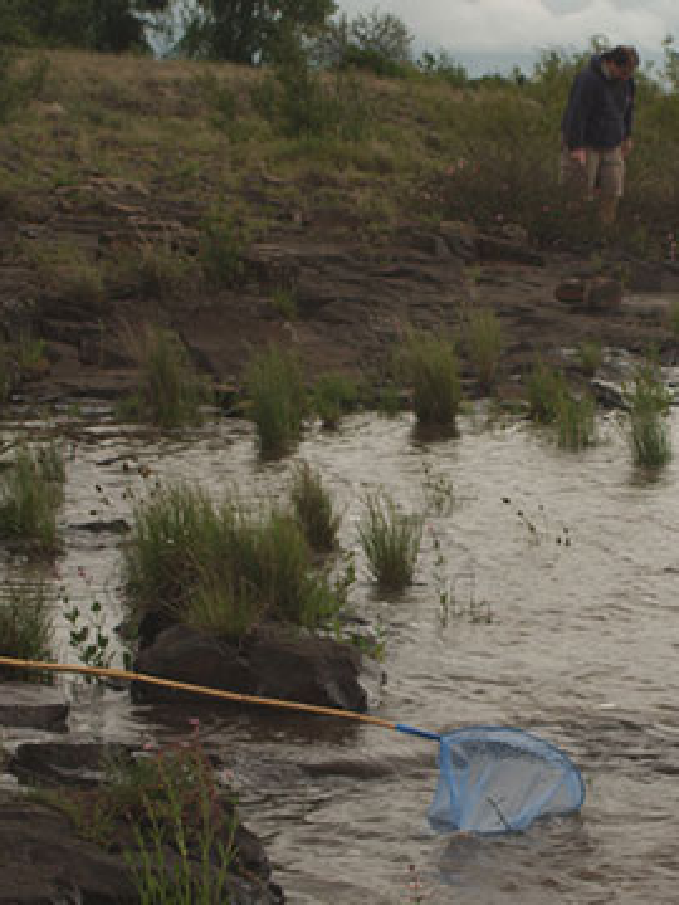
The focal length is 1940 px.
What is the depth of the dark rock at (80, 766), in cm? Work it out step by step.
Endpoints: (6, 762), (133, 762)
True size ≈ 30.4 cm
Size in the image = 133 - 6 = 127 px
Depth = focal length * true size / size in the image = 1940 * 30.4 / 127 = 464.4 cm
